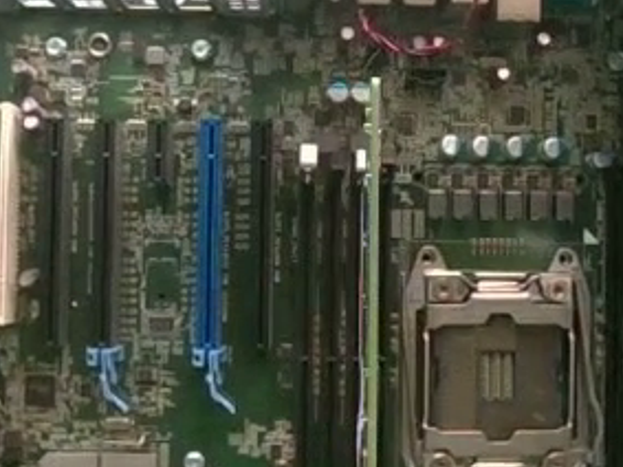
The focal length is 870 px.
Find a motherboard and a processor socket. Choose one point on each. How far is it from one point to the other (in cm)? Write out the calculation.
Motherboard: pixel (287, 269), depth ≈ 34.8 cm
Processor socket: pixel (500, 410), depth ≈ 34.7 cm
Gap across the image ≈ 10.3 cm
Depth gap = 34.8 - 34.7 = 0.1 cm
Total distance = sqrt(gap across the image^2 + depth gap^2) = sqrt(10.3^2 + 0.1^2) = 10.3 cm
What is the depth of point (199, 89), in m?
0.351
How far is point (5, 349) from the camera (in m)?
0.344
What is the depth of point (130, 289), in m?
0.347
